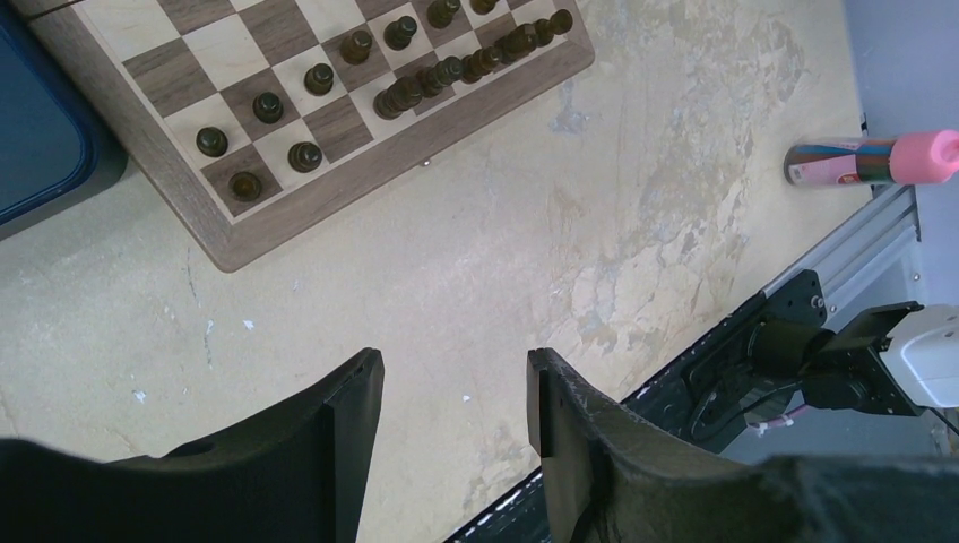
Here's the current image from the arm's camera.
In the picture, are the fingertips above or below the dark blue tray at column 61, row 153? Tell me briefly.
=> The fingertips appear below the dark blue tray at column 61, row 153 in the picture.
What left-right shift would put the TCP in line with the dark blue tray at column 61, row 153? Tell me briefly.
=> From here, 17.6 cm left.
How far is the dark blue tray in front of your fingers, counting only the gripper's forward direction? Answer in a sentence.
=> That'd be 9.8 cm.
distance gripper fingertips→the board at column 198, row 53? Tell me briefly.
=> My estimate: 22.4 cm.
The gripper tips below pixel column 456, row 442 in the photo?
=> No.
